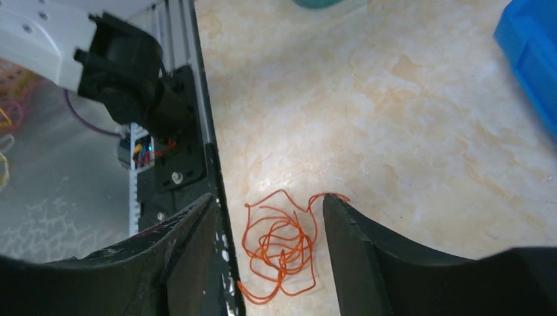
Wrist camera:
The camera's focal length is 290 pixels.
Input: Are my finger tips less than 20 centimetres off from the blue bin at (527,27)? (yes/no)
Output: no
